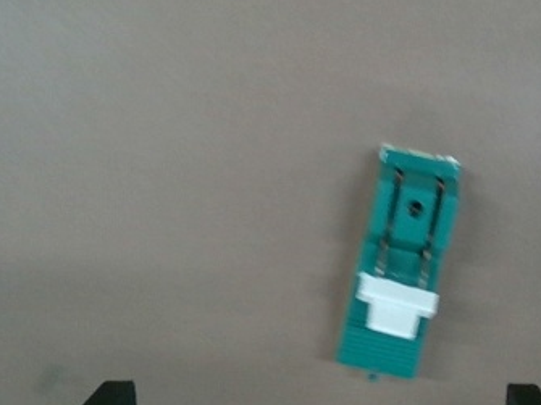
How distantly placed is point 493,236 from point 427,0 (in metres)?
0.14

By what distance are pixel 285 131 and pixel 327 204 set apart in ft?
0.16

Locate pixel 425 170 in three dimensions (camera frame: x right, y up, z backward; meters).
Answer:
(0.082, 0.017, -0.323)

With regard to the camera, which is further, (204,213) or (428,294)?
(204,213)

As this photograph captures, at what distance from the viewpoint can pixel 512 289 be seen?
34.9 cm

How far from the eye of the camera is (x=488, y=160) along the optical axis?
0.35 metres

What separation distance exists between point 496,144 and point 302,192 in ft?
0.38

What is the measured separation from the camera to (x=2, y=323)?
0.39 metres

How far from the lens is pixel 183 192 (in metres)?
0.37

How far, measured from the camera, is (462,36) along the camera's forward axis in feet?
1.14

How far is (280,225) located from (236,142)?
2.12 inches

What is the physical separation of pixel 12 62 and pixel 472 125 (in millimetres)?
269

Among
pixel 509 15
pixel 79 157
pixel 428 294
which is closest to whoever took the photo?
pixel 428 294

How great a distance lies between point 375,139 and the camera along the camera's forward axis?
0.36m

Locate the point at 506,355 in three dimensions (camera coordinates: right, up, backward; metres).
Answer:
(0.137, -0.089, -0.351)

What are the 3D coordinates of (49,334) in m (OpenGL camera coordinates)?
(-0.125, -0.076, -0.383)

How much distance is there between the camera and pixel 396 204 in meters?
0.31

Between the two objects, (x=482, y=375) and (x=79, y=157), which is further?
(x=79, y=157)

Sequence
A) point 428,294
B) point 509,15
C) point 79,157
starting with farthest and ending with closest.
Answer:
1. point 79,157
2. point 509,15
3. point 428,294

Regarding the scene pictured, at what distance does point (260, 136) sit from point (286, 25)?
0.07 meters

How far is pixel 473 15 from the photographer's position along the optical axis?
34.8cm

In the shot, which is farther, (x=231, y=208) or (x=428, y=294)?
(x=231, y=208)

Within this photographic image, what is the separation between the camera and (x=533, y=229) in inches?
13.65
